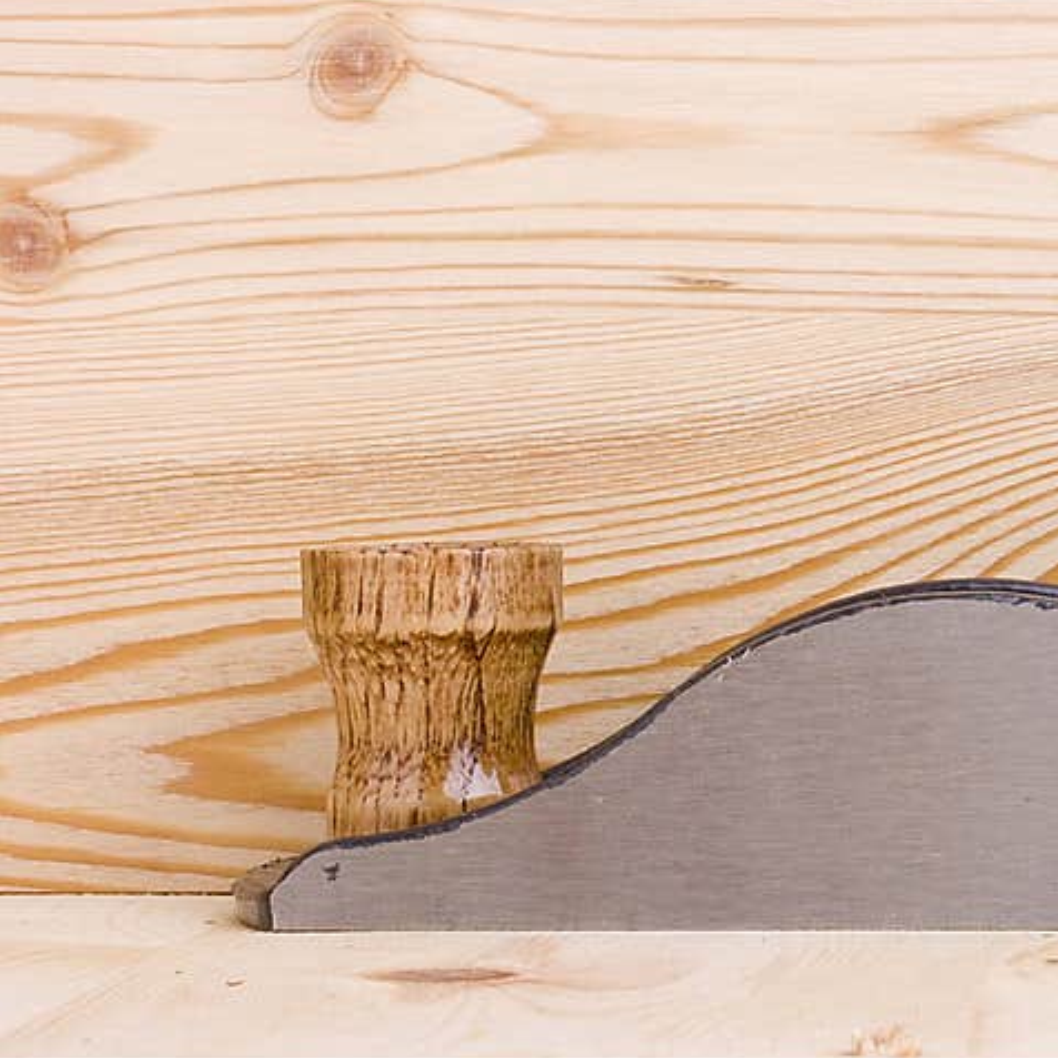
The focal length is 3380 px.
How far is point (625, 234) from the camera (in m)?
0.400
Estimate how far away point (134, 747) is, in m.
0.399
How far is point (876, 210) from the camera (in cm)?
39.9
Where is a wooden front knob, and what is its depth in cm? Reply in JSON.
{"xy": [430, 674], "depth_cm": 35.4}
